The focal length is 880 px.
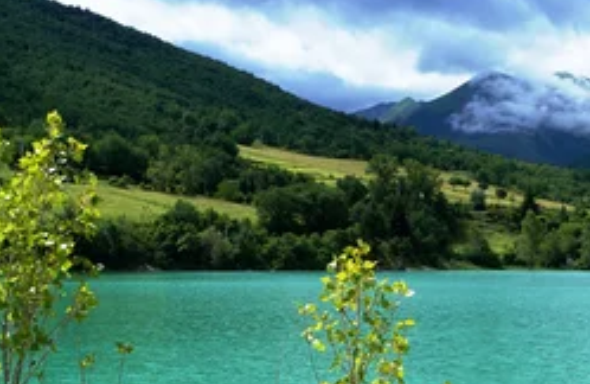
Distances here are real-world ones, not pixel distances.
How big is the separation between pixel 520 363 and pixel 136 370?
2026 centimetres

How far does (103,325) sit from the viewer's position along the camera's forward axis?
66.5 m

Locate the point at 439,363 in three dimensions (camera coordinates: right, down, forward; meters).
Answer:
(7.86, 9.36, 46.83)

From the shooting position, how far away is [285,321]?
70726 millimetres

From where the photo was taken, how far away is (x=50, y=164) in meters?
10.8

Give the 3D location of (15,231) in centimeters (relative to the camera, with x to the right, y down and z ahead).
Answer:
(-306, 46, 1014)

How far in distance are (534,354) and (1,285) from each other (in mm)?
45152

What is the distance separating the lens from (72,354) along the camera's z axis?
165 feet

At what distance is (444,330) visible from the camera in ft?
213

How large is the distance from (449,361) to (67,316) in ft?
130

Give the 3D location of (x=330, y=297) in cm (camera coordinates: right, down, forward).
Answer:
(48, 140, 1160)

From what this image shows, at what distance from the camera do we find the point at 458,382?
39768mm

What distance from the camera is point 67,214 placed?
10.9m

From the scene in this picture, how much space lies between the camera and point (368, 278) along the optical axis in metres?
11.6

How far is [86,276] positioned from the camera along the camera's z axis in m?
11.3

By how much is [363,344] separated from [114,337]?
4888 centimetres
